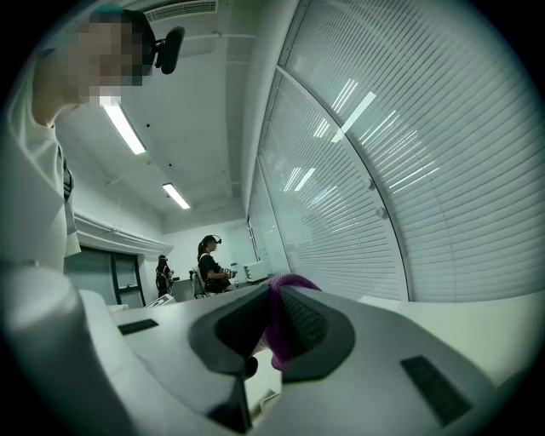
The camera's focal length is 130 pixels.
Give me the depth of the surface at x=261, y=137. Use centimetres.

About 138.2 cm.

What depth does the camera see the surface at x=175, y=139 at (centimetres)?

The depth is 188.3 cm.

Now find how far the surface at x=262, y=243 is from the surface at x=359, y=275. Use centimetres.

Approximately 217.0 cm.

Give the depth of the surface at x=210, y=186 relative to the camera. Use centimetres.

374.9 cm from the camera.

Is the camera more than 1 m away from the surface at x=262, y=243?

yes

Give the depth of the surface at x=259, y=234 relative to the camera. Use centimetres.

Around 272.9 cm.

